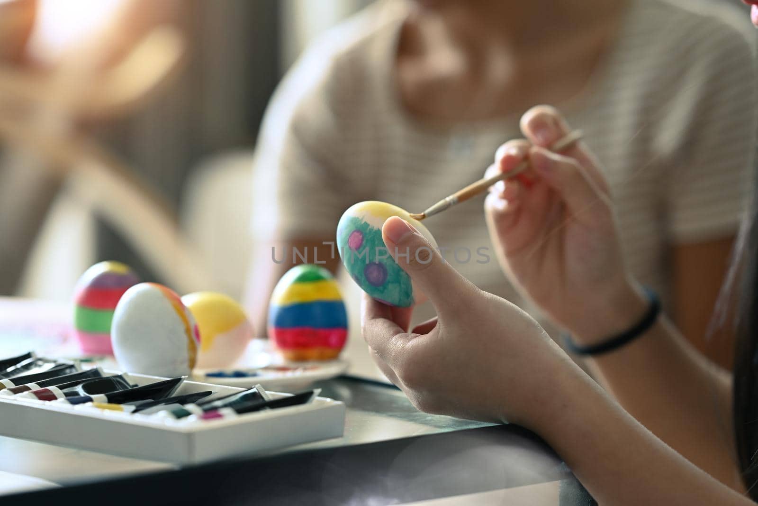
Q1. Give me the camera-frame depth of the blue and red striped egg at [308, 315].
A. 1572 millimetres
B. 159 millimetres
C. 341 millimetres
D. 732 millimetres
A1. D

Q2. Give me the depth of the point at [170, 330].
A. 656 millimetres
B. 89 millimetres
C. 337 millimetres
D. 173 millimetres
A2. A

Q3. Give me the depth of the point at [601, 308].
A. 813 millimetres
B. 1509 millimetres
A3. A

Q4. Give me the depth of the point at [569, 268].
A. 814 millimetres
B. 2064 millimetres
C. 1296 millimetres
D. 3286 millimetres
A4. A

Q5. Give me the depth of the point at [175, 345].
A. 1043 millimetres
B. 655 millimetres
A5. B

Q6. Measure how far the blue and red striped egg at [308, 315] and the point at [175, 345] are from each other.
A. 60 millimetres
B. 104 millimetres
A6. B

